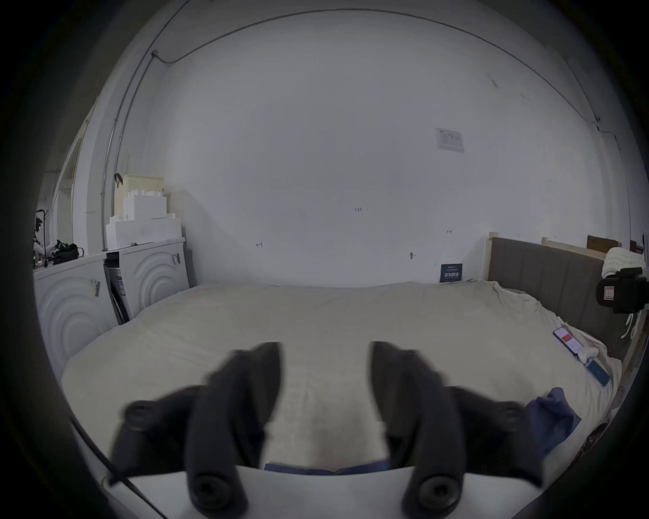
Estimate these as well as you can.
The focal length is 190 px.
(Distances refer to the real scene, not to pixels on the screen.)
Q1. Please determine how far apart the spot at <187, 239> and the spot at <368, 174> are.
A1. 56.3in

Q2. Judging from the image, how far is the spot at <469, 261> from the spot at <233, 118>?
A2. 78.8in

Q3. Which has the larger depth value, the spot at <469, 261> or the spot at <162, 305>?
A3. the spot at <469, 261>

Q4. Find out if the spot at <233, 118> is farther than 100in from the camera
(yes/no)
A4. no

Q5. Work out whether the spot at <368, 174> or the spot at <322, 366> is the more distant one.
A5. the spot at <368, 174>

Q6. Quick one: depth of the spot at <187, 239>?
A6. 50.4in

